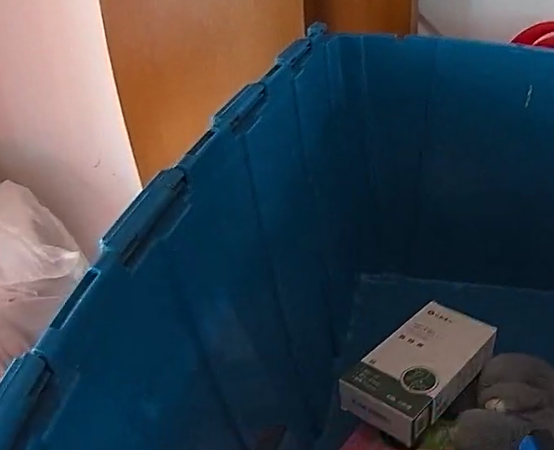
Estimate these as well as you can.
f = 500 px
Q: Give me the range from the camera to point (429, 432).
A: 14.8 in.
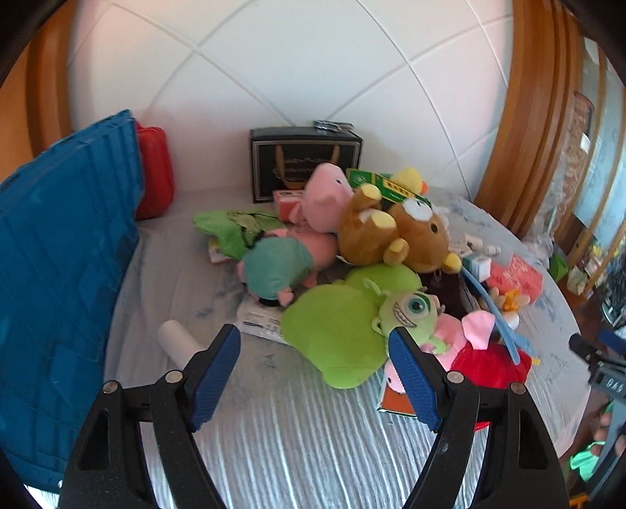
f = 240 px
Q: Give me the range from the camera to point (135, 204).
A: 14.2 in.
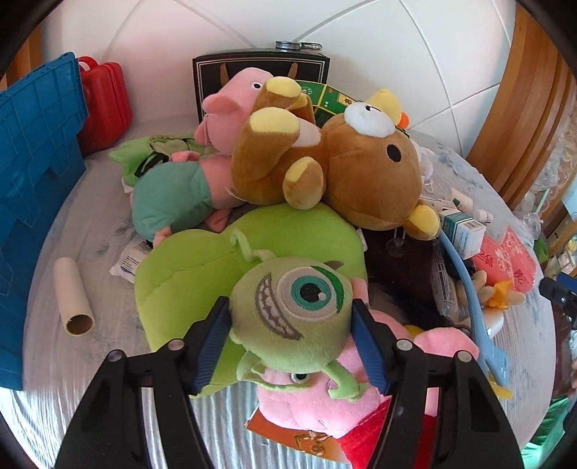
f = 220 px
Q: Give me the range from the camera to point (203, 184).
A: 8.9 in.
